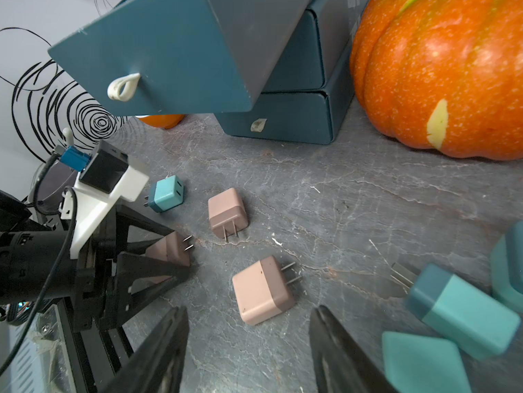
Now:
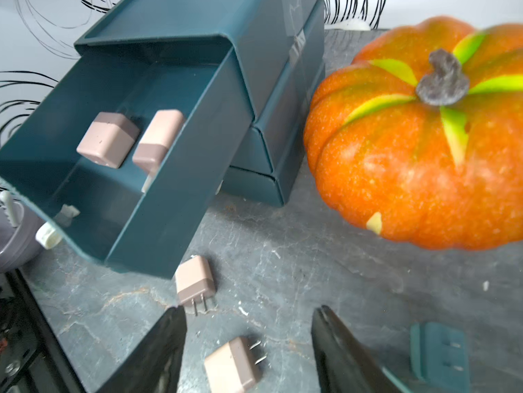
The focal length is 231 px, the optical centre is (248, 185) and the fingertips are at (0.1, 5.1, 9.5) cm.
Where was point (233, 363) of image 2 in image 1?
[264, 278]
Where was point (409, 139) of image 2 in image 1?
out of view
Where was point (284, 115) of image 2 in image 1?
[335, 29]
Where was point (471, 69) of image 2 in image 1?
out of view
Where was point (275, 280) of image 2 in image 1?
[314, 212]
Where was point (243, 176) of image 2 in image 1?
[287, 104]
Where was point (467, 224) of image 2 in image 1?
out of view
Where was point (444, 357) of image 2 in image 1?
out of view
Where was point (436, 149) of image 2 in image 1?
out of view
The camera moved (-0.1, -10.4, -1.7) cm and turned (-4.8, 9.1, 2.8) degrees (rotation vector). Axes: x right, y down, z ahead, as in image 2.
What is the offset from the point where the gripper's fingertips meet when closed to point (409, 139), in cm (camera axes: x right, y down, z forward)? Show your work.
Same point in image 1: out of view, so can't triangulate
Depth by eye ≈ 18.0 cm
Right of the camera ≈ 12.6 cm
Down from the camera ≈ -3.3 cm
Offset = (right, down, depth) − fingertips = (12.6, -3.3, 18.0) − (0.1, 5.1, 9.5) = (12.5, -8.4, 8.5) cm
Is that point where the fingertips would close? no
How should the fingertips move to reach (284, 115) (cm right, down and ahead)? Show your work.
Same point in image 1: (335, 29)
Lens distortion: small
Corrected for the turn = (335, 29) rotated by (4.8, -9.1, -2.8) degrees = (291, 4)
Disparity in y = 4 − 115 = -111 px
Pixels from centre = 4 − 185 = -181 px
Depth = (focal length × move down − pixels from centre × move ahead) ÷ disparity = (231 × (-10.4) − (-181) × (-1.7)) ÷ (-111) = (-2402.4 − 307.7) ÷ (-111) = -2710.1 ÷ (-111) = 24.4 cm
Right of the camera ≈ 3.8 cm
Down from the camera ≈ -6.9 cm
Offset = (right, down, depth) − fingertips = (3.8, -6.9, 24.4) − (0.1, 5.1, 9.5) = (3.7, -12.0, 14.9) cm
Is that point where the fingertips would close? no
